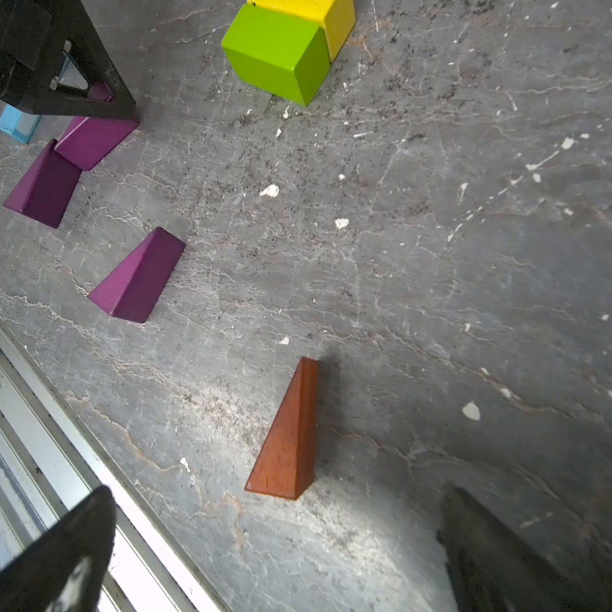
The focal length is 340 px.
1. How should I move — left/right, up/down — so the gripper aims at the green brick? A rough figure will do. Write numbers in words.
zero inches to the left, five inches up
2. how far ahead of the gripper tips is the green brick along its axis
A rough figure will do. Write numbers in words.
seven inches
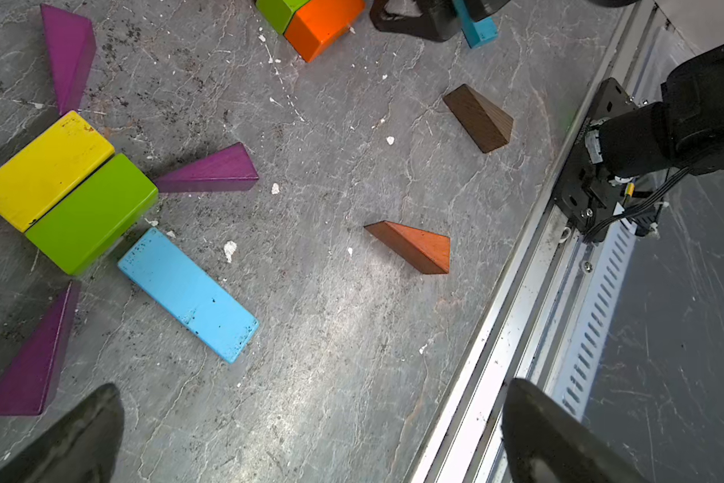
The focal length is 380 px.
3. how far ahead of the gripper tips is the green brick at (83, 226) along its axis
A rough figure will do. Write numbers in words.
four inches
